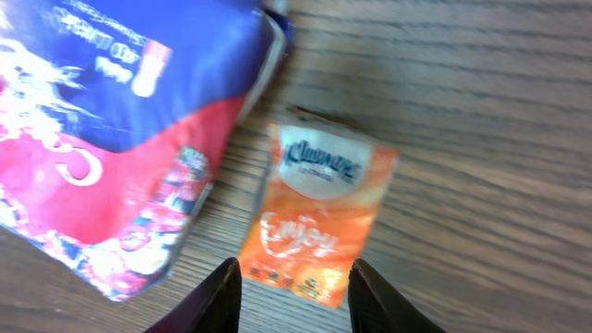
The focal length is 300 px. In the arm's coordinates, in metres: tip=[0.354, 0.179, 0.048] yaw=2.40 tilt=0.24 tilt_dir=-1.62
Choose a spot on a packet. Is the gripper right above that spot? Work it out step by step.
Packet: at (334, 165)
Spot straight below the gripper: (302, 239)
Error right in the image ≈ 0.012 m
Error up in the image ≈ 0.030 m
Image right, in the arm's axes = (cos(yaw), sin(yaw)) = (cos(2.40), sin(2.40)) = (-0.737, 0.675)
Image up, in the arm's axes = (-sin(yaw), cos(yaw)) = (-0.675, -0.737)
Move = error right × image right + error up × image up = 0.012 × (-0.737, 0.675) + 0.030 × (-0.675, -0.737) = (-0.029, -0.014) m
Goal = tip + move = (0.354, 0.179) + (-0.029, -0.014) = (0.325, 0.165) m
Length of the move = √((-0.029)² + (-0.014)²) = 0.032 m
Lined up (within 0.02 m)? 0.032 ≥ 0.02, so no
